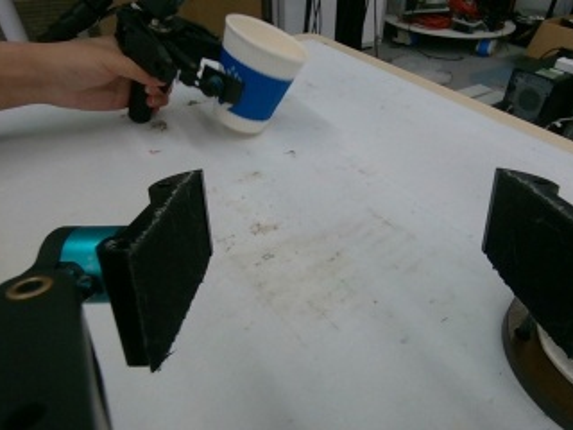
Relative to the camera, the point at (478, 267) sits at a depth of two hundred seventy-two millimetres.
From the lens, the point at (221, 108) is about three hundred ninety-six millimetres away.
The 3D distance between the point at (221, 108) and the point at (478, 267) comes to two hundred eighty millimetres.
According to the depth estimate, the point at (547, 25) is two thousand one hundred ninety-one millimetres from the camera.
